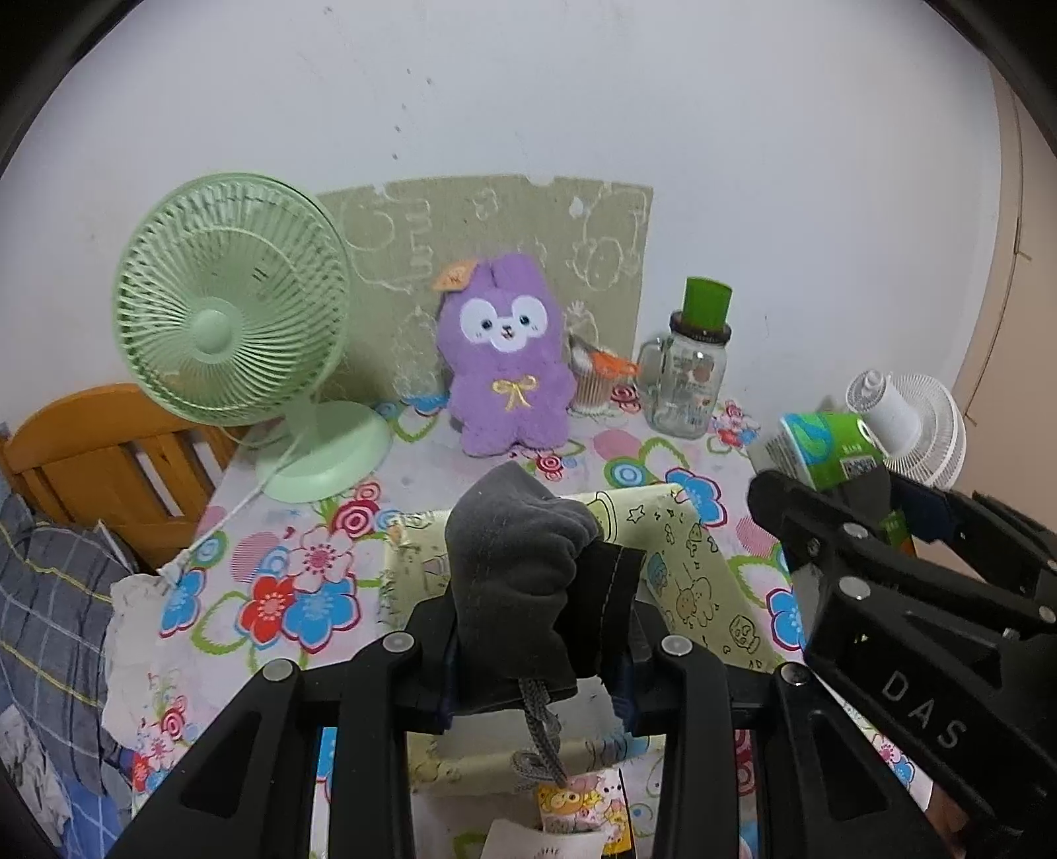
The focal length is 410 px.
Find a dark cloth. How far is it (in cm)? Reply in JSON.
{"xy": [515, 541], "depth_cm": 8.9}
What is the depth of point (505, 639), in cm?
8.0
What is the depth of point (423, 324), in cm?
47.9
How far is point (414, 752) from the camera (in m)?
0.139
